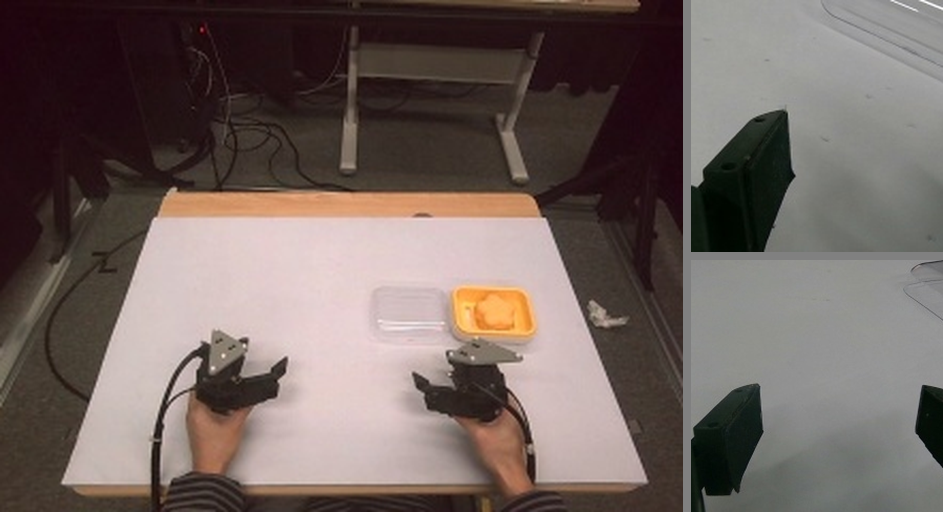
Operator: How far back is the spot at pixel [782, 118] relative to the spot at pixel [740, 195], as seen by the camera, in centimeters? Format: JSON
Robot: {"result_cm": 2.5}
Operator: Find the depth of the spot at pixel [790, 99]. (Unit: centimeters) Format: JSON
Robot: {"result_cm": 14.6}
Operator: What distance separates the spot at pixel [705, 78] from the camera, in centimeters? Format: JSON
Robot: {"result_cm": 16.0}
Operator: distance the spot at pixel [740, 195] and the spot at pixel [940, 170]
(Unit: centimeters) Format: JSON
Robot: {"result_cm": 7.9}
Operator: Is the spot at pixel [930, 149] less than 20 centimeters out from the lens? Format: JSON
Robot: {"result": true}
